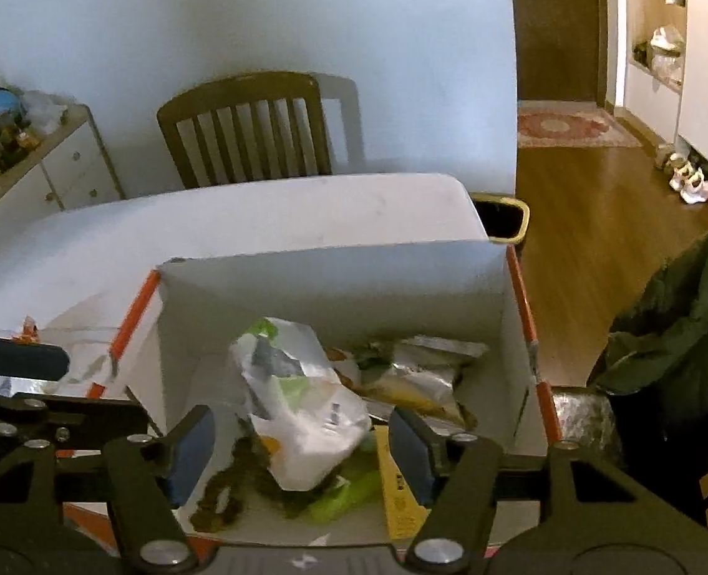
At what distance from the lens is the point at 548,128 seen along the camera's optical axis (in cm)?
243.1

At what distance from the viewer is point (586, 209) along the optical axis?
185.6cm

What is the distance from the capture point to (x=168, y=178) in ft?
4.692

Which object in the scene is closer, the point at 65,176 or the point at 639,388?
the point at 639,388

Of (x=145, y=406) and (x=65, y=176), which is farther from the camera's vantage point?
(x=65, y=176)

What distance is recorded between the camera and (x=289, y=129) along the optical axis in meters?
1.232

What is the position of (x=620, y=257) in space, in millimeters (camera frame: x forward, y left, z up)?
(1603, -1039, 124)

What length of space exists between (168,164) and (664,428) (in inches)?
58.47

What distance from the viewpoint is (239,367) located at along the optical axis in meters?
0.313

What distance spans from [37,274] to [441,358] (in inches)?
23.98

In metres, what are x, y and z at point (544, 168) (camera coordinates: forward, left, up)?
(2.140, -0.954, 0.592)

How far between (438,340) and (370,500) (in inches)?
5.38

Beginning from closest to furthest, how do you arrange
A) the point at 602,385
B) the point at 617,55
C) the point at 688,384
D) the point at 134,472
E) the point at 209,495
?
the point at 134,472
the point at 209,495
the point at 688,384
the point at 602,385
the point at 617,55

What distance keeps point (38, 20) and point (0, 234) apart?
82.3 cm

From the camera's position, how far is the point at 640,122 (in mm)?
2308

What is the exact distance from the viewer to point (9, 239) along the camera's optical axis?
0.715 m

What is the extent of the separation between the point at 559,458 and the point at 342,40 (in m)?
1.280

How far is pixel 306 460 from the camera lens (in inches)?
10.45

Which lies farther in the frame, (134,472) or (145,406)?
(145,406)

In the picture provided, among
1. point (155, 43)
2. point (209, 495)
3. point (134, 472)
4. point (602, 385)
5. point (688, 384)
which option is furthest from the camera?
point (155, 43)

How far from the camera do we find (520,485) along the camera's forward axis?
8.6 centimetres

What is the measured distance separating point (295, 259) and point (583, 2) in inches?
116.16

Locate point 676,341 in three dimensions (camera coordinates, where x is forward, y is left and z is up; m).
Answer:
(0.539, -0.457, -0.069)
